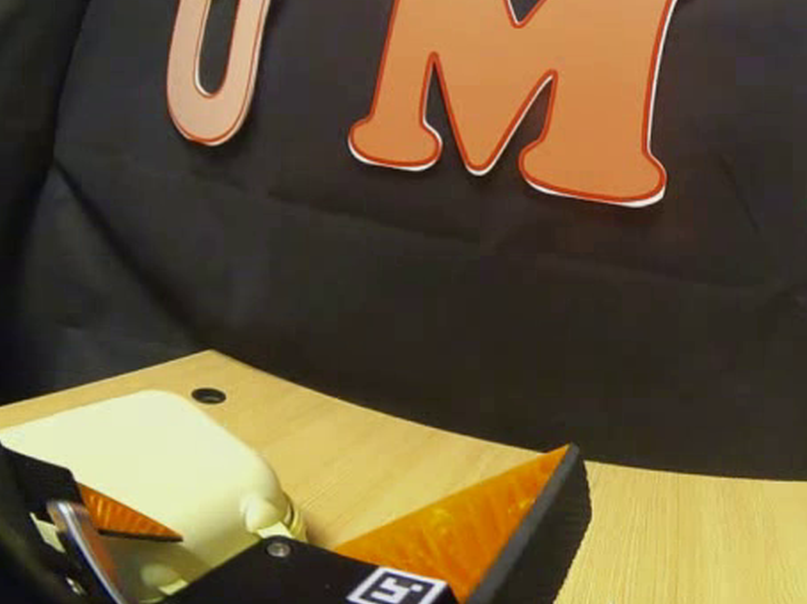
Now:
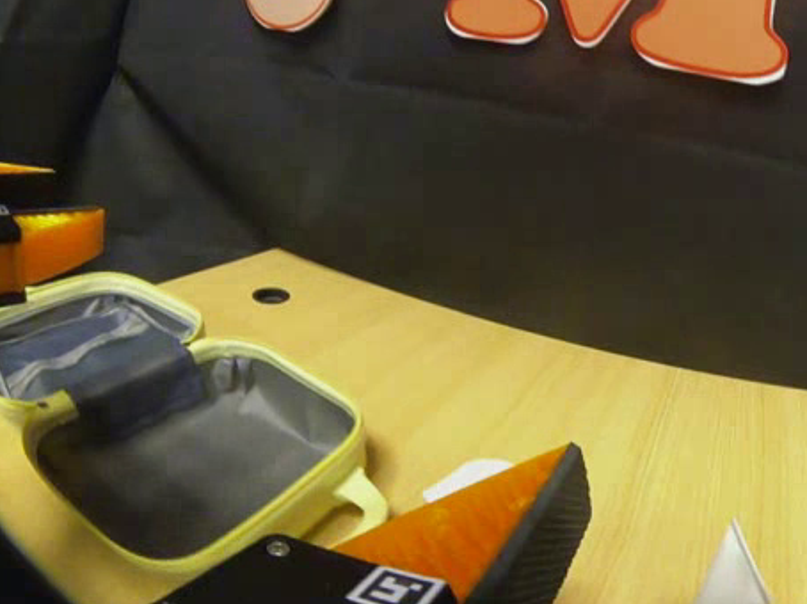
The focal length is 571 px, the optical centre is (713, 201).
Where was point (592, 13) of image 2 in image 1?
[482, 141]
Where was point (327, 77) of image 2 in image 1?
[245, 192]
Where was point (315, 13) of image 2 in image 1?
[231, 129]
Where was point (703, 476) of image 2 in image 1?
[620, 566]
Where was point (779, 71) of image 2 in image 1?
[658, 194]
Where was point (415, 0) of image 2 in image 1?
[322, 121]
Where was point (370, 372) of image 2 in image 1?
[305, 469]
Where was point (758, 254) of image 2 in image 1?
[654, 359]
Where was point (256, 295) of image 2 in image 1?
[196, 394]
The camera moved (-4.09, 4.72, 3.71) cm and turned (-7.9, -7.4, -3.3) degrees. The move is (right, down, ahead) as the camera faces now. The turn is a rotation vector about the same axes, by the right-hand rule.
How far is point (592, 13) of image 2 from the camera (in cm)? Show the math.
Match in image 1: (482, 141)
Lens distortion: too large to triangulate
Depth by eye ≈ 52.2 cm
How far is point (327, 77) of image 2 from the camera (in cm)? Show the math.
Match in image 1: (245, 192)
Lens distortion: too large to triangulate
Depth by eye ≈ 57.0 cm
